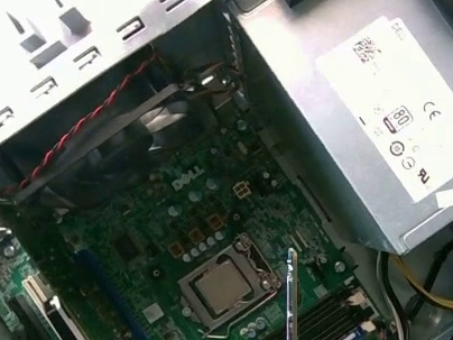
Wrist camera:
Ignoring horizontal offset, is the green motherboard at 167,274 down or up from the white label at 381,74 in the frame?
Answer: Down
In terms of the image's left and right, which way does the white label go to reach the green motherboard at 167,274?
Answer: Left
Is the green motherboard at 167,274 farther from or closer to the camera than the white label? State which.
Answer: Farther
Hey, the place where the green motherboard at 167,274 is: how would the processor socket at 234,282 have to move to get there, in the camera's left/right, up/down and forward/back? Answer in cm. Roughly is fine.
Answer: 5cm left, 1cm up, 1cm forward
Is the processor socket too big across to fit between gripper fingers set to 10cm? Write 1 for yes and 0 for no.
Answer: 0
